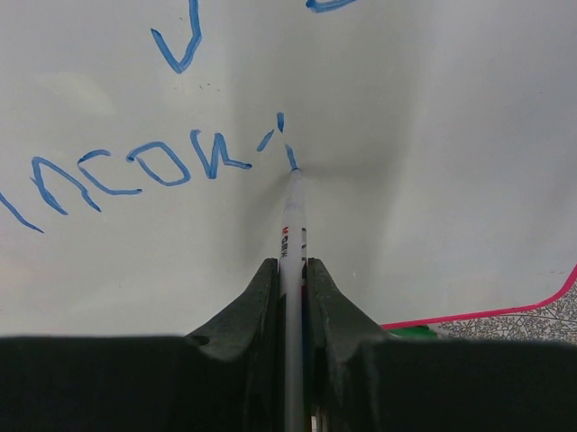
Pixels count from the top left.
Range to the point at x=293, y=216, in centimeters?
15.2 centimeters

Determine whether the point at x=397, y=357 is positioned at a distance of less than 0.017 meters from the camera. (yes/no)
No

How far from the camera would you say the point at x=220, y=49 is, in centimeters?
14.2 centimeters

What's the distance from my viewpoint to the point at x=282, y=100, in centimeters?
15.7 centimeters

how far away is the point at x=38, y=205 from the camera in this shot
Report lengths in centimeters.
18.7 centimeters

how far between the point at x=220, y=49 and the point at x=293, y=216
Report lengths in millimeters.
67 millimeters

